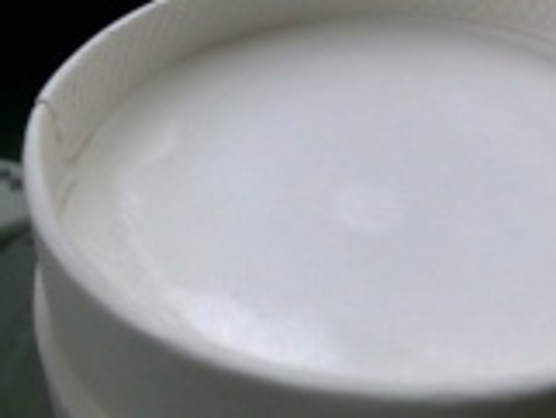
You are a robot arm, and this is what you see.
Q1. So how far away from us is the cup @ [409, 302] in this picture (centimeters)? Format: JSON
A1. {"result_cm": 6.8}

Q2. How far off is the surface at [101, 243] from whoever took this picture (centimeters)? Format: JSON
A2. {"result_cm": 7.4}

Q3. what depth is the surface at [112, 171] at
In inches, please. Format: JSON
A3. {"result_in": 3.2}

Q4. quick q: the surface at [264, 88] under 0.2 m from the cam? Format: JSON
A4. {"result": true}

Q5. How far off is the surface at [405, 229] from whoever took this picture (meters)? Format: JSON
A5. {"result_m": 0.074}

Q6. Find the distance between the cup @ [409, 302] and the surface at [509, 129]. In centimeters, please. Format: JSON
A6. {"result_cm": 2.7}

